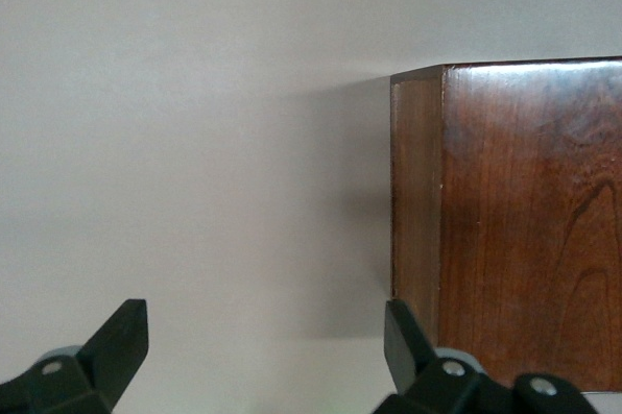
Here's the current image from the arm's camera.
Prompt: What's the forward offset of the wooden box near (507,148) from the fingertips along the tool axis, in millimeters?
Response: 221 millimeters

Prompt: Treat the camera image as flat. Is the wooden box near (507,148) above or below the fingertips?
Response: above

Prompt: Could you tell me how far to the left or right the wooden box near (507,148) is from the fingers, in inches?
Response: right 8.4 inches

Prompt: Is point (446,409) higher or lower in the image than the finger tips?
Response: lower

